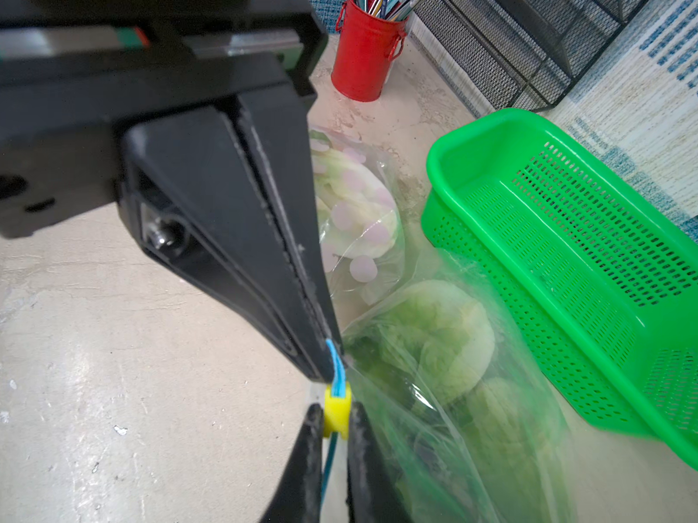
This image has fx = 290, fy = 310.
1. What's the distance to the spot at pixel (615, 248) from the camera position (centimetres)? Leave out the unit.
42.4
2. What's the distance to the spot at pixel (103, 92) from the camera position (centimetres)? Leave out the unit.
5.9
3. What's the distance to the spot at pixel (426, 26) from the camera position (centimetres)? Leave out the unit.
64.7
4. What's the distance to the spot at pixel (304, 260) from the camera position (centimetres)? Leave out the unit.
9.2
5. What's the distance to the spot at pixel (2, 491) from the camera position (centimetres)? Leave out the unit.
18.8
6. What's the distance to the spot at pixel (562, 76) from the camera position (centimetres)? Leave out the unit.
46.9
